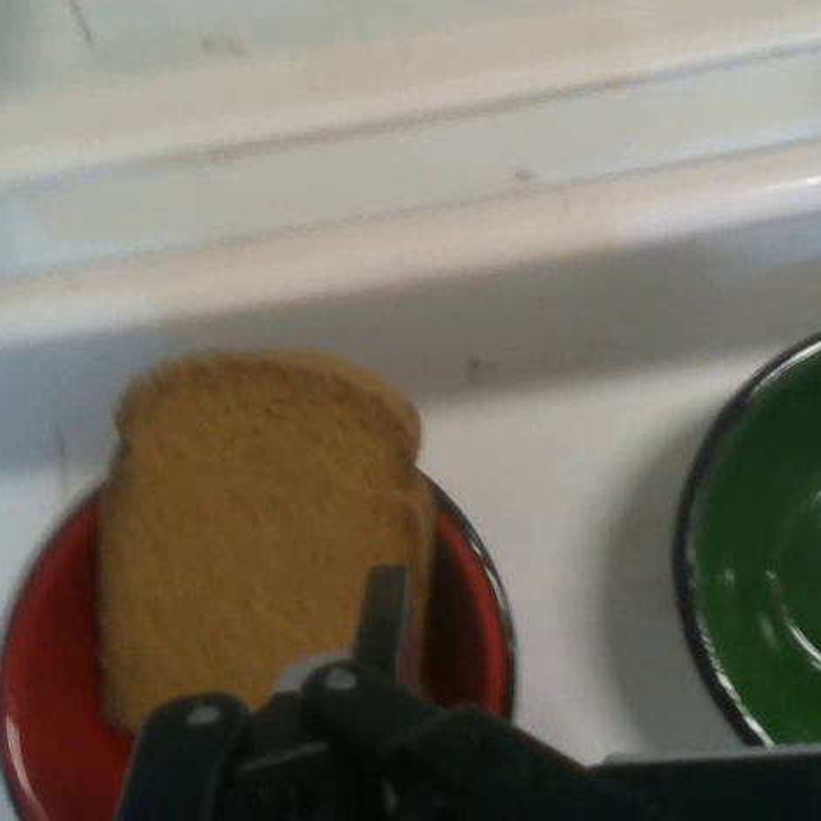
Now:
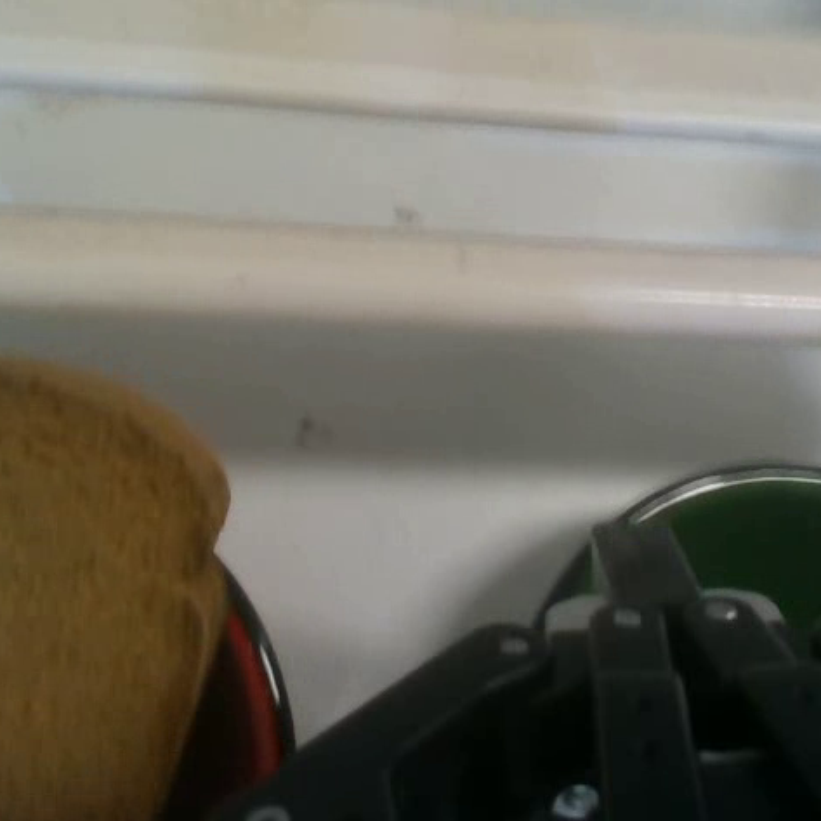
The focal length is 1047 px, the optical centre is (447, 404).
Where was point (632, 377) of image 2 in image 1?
[745, 267]
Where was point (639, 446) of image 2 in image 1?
[761, 327]
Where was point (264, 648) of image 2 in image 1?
[472, 537]
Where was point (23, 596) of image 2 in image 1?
[285, 521]
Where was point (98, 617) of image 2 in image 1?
[341, 528]
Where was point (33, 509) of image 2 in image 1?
[280, 455]
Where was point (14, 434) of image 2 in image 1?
[256, 402]
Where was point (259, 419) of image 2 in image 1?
[432, 364]
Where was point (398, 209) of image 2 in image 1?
[514, 165]
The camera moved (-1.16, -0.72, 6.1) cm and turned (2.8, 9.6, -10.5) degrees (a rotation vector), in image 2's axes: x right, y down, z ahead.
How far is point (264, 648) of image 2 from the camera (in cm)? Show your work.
Same point in image 1: (472, 537)
Lens distortion: small
Without the rotation = (472, 537) rotated by (-2.8, -9.6, 10.5) degrees = (266, 577)
Disparity in y = 577 - 648 = -71 px
Pixels from centre = 577 - 404 = 173 px
Depth = (focal length × move down - pixels from centre × move ahead) / disparity = (1047 × (-0.72) - 173 × 6.1) / (-71) = (-753.84 - 1055.3) / (-71) = -1809.14 / (-71) = 25.5 cm
